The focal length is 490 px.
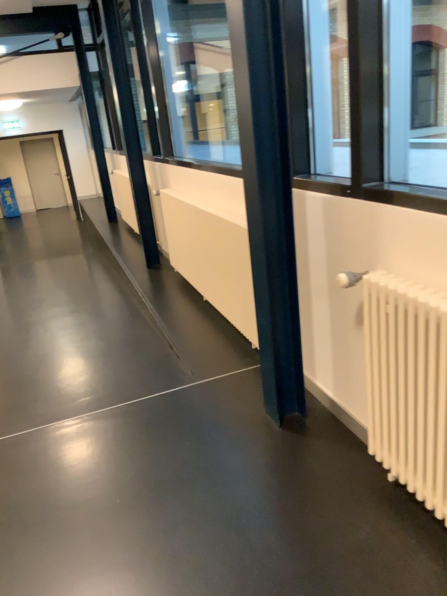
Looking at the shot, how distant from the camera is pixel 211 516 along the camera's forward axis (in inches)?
73.0

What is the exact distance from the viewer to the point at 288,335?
2.19m

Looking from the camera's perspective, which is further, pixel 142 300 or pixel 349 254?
pixel 142 300

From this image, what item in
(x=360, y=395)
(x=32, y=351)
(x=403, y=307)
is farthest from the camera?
(x=32, y=351)

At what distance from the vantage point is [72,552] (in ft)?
5.81

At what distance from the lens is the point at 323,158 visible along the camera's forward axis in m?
2.25

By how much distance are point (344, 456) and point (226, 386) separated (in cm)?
86

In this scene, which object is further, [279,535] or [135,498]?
[135,498]

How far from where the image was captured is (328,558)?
1624mm

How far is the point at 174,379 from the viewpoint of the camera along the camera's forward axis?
2.92 meters

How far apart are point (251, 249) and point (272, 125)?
0.52 m

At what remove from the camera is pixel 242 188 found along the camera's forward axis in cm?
227

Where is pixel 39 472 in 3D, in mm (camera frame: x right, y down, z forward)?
(-824, 817, 2219)

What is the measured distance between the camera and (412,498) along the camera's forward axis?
5.93 ft

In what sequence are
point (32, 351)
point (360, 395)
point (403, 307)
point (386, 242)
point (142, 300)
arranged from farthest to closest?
point (142, 300), point (32, 351), point (360, 395), point (386, 242), point (403, 307)

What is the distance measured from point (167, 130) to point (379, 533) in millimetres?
3998

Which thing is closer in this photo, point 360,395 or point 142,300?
point 360,395

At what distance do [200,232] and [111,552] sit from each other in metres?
2.31

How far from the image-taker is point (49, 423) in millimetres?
2602

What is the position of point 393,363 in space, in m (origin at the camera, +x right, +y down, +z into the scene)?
(0.57, 0.24, 1.65)

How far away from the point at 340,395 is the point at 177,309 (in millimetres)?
1949

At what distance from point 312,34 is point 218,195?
1260 millimetres

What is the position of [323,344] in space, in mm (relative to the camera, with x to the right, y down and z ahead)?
(488, 256, 2373)
